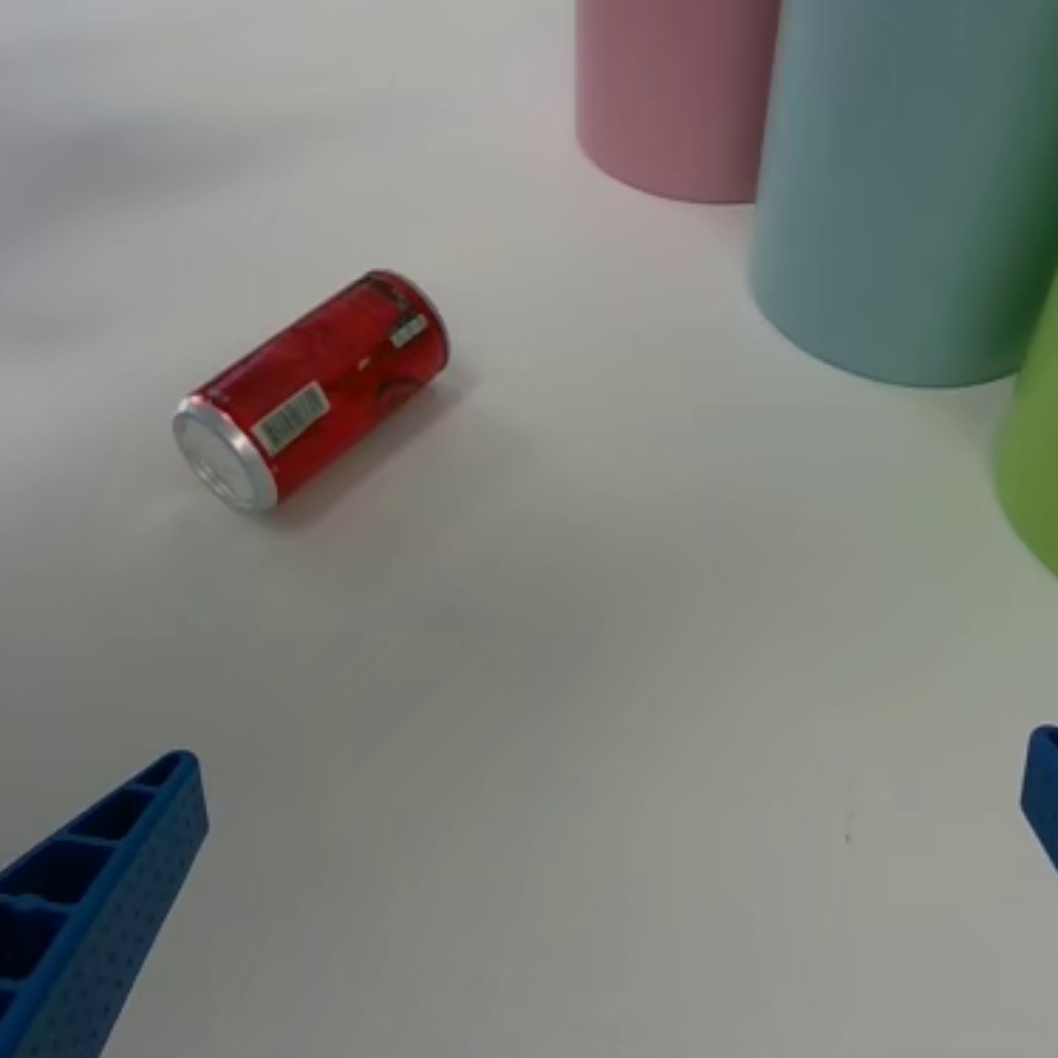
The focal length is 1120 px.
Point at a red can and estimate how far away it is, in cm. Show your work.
Location: (264, 428)
Edges: (201, 474), (429, 302)
Span in the image = sqrt((429 - 201)^2 + (474 - 302)^2) = 286 px
Real span: about 11.2 cm
Distance from the camera = focal length * real span / span in the image = 1120 * 11.2 / 286 = 43.9 cm
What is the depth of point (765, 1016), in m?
0.311
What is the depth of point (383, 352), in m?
0.437
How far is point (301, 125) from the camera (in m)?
0.631
